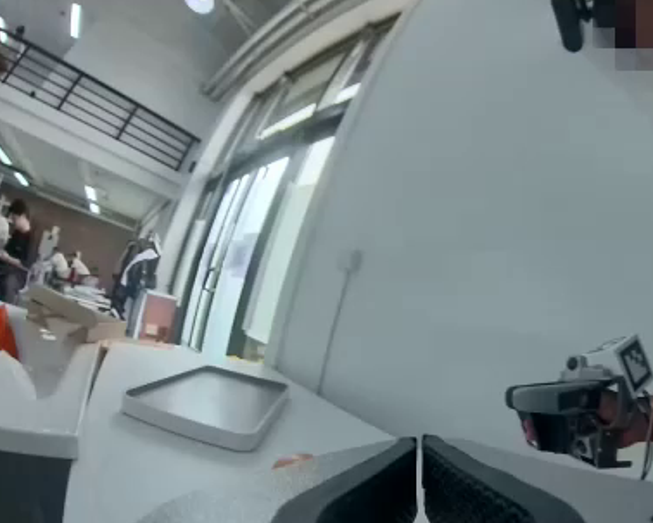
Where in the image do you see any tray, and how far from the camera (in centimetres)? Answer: (204, 404), 50.3 centimeters
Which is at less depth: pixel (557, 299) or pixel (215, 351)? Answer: pixel (557, 299)
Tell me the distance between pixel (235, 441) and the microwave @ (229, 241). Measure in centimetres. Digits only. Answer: Not in this picture
